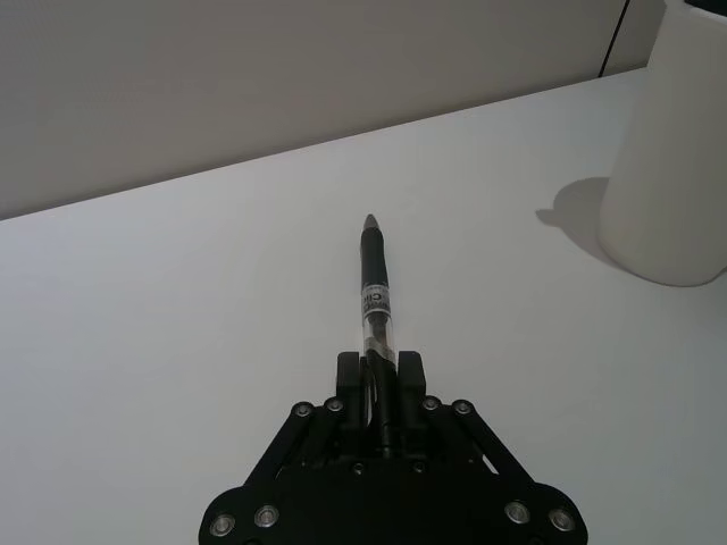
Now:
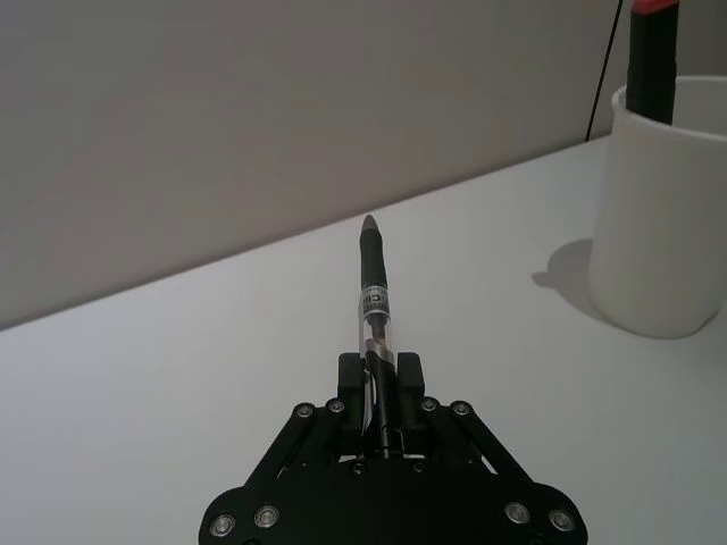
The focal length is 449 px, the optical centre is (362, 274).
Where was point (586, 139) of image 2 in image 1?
[600, 74]
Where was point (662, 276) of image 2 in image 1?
[690, 215]
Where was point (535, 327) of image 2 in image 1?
[538, 267]
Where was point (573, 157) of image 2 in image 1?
[586, 91]
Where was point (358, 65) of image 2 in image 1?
out of view
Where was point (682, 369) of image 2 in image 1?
[693, 319]
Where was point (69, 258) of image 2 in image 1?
out of view
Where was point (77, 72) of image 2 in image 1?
out of view
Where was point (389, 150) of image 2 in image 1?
[388, 63]
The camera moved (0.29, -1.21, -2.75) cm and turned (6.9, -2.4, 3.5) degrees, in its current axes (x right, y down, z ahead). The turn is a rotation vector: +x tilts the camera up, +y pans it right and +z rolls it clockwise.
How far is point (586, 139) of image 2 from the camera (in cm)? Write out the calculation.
Match in image 1: (600, 74)
Lens distortion: small
Without the rotation = (600, 74) rotated by (-6.9, 2.4, -3.5) degrees = (602, 118)
Disparity in y = 118 - 139 = -21 px
Pixels from centre = 118 - 274 = -156 px
Depth = (focal length * move down - pixels from centre * move ahead) / disparity = (449 * (-1.21) - (-156) * (-2.75)) / (-21) = (-543.29 - 429) / (-21) = -972.29 / (-21) = 46.3 cm
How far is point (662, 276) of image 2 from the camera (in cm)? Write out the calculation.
Match in image 1: (690, 215)
Lens distortion: small
Without the rotation = (690, 215) rotated by (-6.9, 2.4, -3.5) degrees = (713, 248)
Disparity in x = 713 - 662 = 51 px
Pixels from centre = 713 - 362 = 351 px
Depth = (focal length * move right - pixels from centre * move ahead) / disparity = (449 * 0.29 - 351 * (-2.75)) / 51 = (130.21 - (-965.25)) / 51 = 1095.46 / 51 = 21.5 cm
